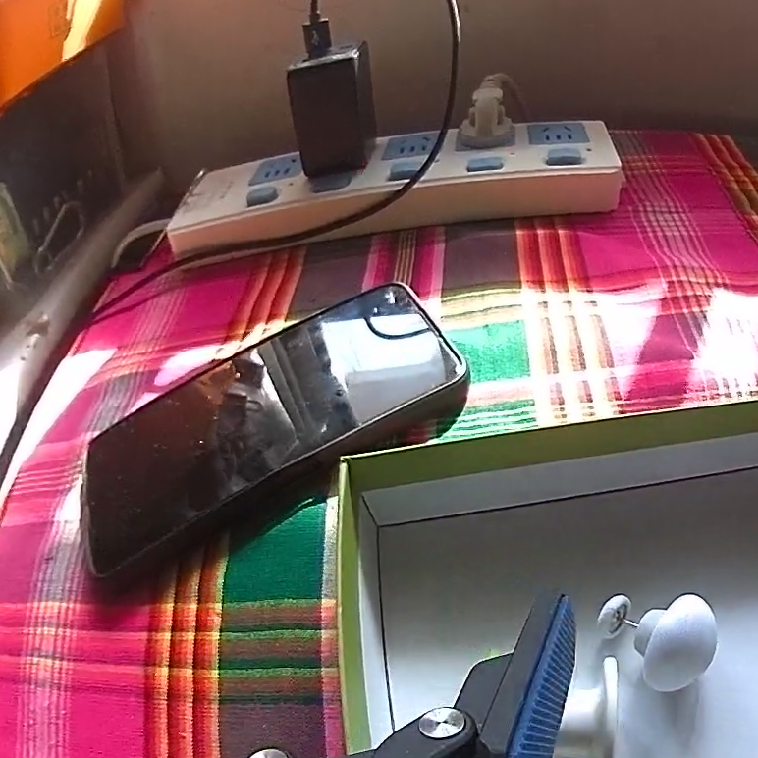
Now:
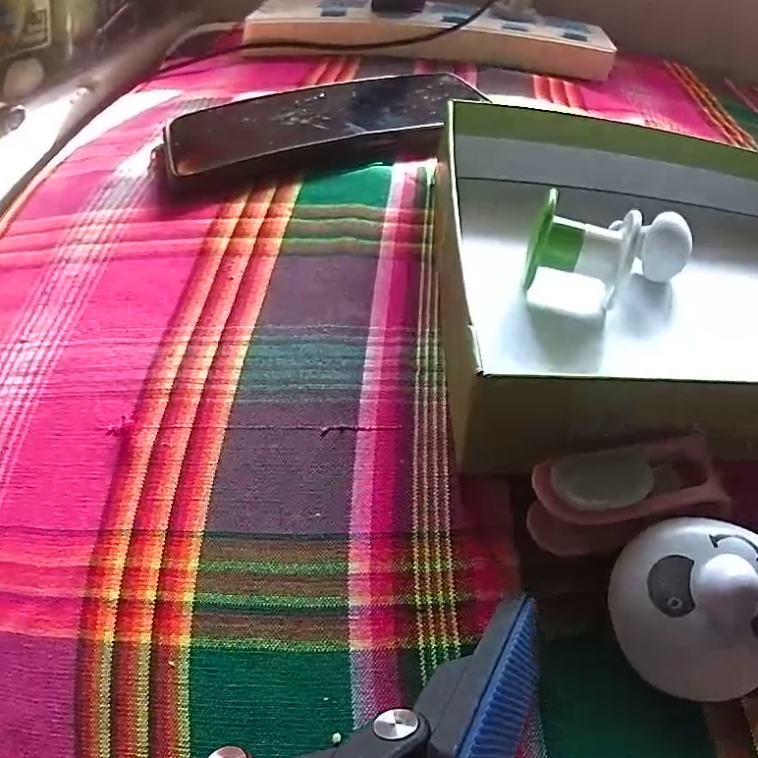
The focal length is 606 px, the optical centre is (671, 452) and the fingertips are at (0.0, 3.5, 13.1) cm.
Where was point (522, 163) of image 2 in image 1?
[473, 492]
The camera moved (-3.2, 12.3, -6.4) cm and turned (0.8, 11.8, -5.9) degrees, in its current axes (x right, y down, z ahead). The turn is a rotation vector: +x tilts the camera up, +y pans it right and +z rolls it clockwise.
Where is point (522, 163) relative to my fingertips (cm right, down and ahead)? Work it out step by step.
In image 1: (473, 492)
Lens distortion: too large to triangulate
Depth ≈ 21.8 cm
Right of the camera ≈ -5.9 cm
Down from the camera ≈ -11.6 cm
Offset = (right, down, depth) - fingertips = (-5.9, -11.6, 21.8) - (0.0, 3.5, 13.1) = (-5.9, -15.1, 8.7) cm
Is that point where the fingertips would close? no
